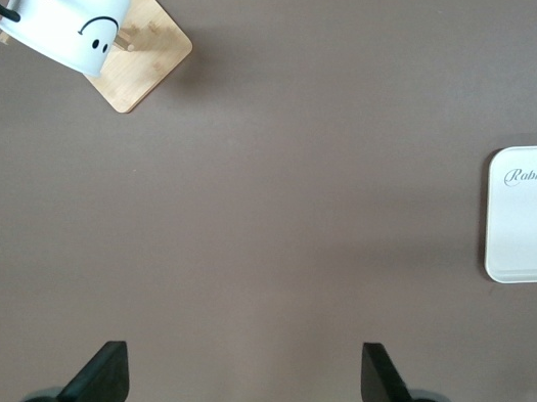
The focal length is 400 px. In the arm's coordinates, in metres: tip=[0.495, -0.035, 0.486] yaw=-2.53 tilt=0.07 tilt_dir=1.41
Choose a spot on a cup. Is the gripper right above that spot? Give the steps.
Cup: pixel (68, 16)
Going straight down, the gripper lands at: (277, 211)
Error right in the image ~ -0.171 m
Error up in the image ~ 0.212 m
Image right, in the arm's axes = (cos(yaw), sin(yaw)) = (cos(-2.53), sin(-2.53)) = (-0.819, -0.574)
Image up, in the arm's axes = (-sin(yaw), cos(yaw)) = (0.574, -0.819)
Move = error right * image right + error up * image up = -0.171 * (-0.819, -0.574) + 0.212 * (0.574, -0.819) = (0.262, -0.075) m
New position = tip + move = (0.495, -0.035) + (0.262, -0.075) = (0.757, -0.110) m
Length of the move = sqrt(0.262**2 + (-0.075)**2) = 0.273 m
Lined up (within 0.02 m)? 0.273 >= 0.02, so no
